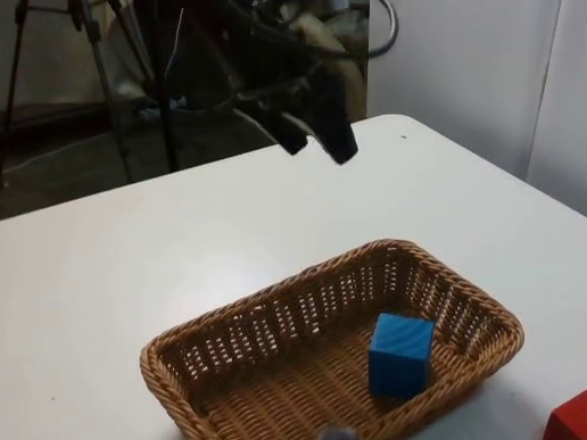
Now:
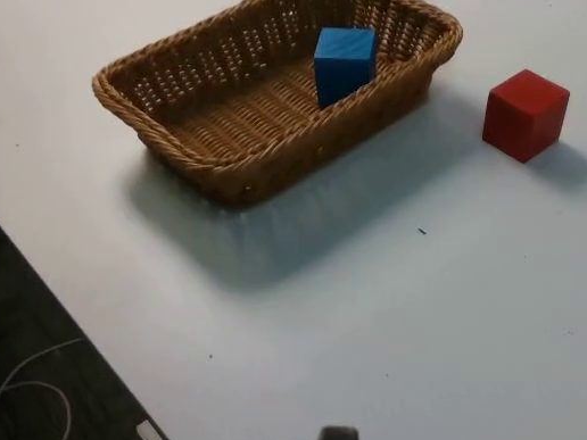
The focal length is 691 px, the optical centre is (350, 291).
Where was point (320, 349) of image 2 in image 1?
out of view
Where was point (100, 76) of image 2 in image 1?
[150, 349]
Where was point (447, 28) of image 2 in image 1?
[507, 329]
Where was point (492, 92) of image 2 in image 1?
[554, 413]
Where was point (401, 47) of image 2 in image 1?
[456, 330]
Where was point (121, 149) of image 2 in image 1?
[156, 419]
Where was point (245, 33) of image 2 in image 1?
[301, 301]
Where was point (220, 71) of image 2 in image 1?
[271, 338]
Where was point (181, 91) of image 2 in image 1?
[229, 359]
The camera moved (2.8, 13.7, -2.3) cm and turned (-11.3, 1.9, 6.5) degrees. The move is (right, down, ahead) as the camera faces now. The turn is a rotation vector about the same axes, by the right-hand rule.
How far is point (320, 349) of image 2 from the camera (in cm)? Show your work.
Same point in image 1: out of view, so can't triangulate
Depth ≈ 47.4 cm
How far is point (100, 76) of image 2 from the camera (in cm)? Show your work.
Same point in image 1: (150, 349)
Lens distortion: small
Corrected for the turn = (150, 349) rotated by (11.3, -1.9, -6.5) degrees = (125, 236)
Shift in y = 236 - 76 = 160 px
Pixels from centre = 236 - 291 = -55 px
Depth = (focal length * move down - pixels from centre * move ahead) / shift = (691 * 13.7 - (-55) * (-2.3)) / 160 = (9466.7 - 126.5) / 160 = 9340.2 / 160 = 58.4 cm
